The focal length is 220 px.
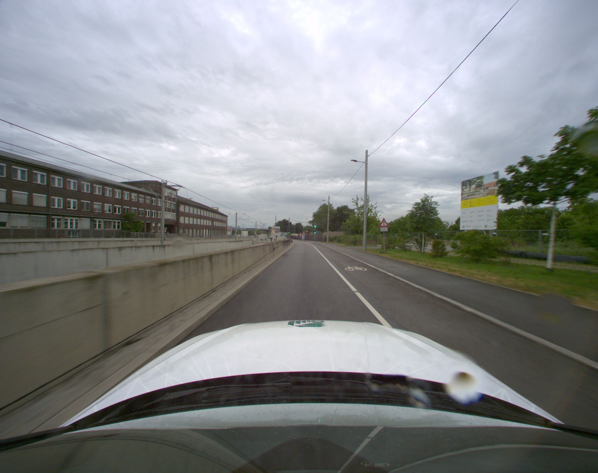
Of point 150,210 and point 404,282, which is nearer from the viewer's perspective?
point 404,282

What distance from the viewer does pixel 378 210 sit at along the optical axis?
58.5m

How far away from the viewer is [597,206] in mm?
13887

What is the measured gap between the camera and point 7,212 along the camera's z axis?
34336mm

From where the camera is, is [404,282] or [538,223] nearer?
[404,282]

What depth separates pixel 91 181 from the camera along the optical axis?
48.0 meters

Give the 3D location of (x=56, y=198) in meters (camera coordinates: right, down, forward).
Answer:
(-45.74, -6.70, 41.47)

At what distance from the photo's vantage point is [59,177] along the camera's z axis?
41914 millimetres

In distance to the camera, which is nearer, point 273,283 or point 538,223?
point 273,283

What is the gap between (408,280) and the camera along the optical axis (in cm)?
726

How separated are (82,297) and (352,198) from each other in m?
59.9

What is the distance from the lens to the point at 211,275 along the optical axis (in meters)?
5.63

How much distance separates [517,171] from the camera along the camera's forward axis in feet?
30.9

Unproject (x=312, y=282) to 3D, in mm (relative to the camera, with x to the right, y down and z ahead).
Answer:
(304, 1533, 7403)

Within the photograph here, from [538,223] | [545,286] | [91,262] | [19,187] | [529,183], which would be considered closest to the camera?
[545,286]

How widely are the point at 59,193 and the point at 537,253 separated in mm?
67421

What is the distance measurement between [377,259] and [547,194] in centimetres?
781

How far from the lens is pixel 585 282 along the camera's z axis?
668cm

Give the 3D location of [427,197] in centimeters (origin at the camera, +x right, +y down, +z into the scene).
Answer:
(934, -275, 1675)

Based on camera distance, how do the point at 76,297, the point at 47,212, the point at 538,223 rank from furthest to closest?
1. the point at 538,223
2. the point at 47,212
3. the point at 76,297

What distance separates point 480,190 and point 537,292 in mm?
19808

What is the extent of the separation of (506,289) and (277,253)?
46.2 feet

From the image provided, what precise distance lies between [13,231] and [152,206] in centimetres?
3610
